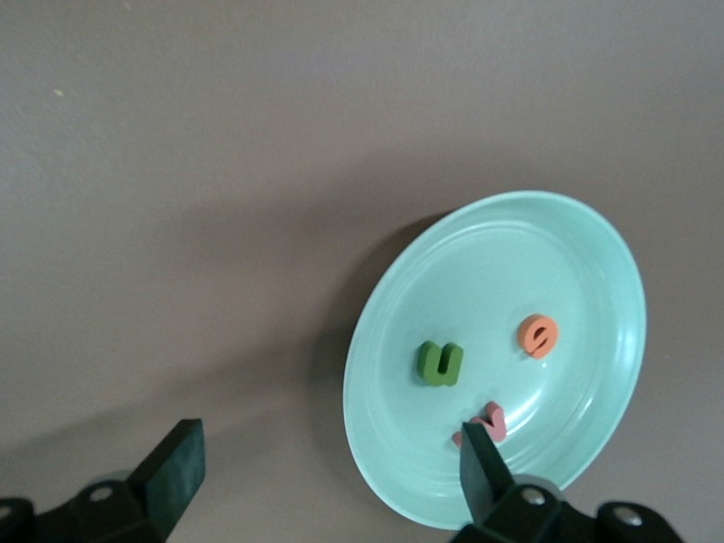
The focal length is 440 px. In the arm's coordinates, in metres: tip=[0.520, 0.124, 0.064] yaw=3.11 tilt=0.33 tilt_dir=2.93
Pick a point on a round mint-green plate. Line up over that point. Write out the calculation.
Round mint-green plate: at (516, 255)
Where the gripper would land: (301, 367)
Offset right in the image ≈ 0.125 m
Offset up in the image ≈ 0.052 m
Image right, in the arm's axes = (cos(yaw), sin(yaw)) = (cos(3.11), sin(3.11)) = (-1.000, 0.032)
Image up, in the arm's axes = (-sin(yaw), cos(yaw)) = (-0.032, -1.000)
Move = offset right × image right + offset up × image up = 0.125 × (-1.000, 0.032) + 0.052 × (-0.032, -1.000) = (-0.127, -0.048) m
Target = tip + move = (0.520, 0.124) + (-0.127, -0.048) = (0.393, 0.076) m
Distance to move = √((-0.127)² + (-0.048)²) = 0.136 m
Lined up before the move (within 0.02 m)? 0.136 ≥ 0.02, so no
